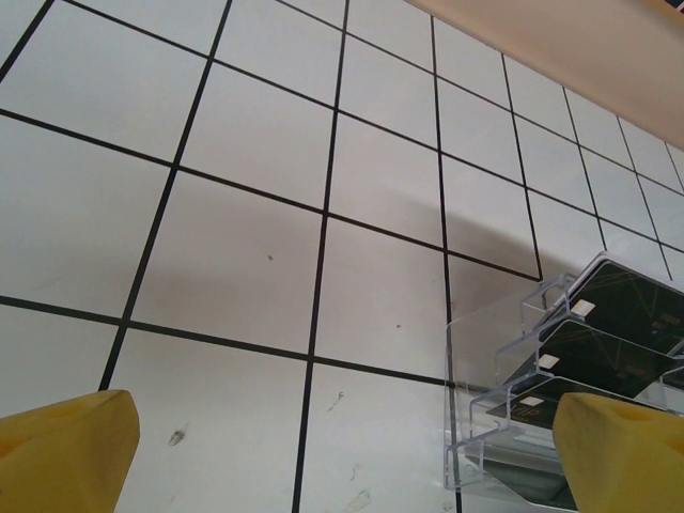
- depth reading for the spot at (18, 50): 9.6 inches
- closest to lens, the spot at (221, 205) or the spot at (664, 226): the spot at (221, 205)
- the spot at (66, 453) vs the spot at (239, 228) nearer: the spot at (66, 453)
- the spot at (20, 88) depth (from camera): 9.3 inches
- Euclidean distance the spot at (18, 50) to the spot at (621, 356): 15.0 inches
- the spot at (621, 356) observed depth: 8.9 inches
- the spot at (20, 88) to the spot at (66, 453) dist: 9.7 inches
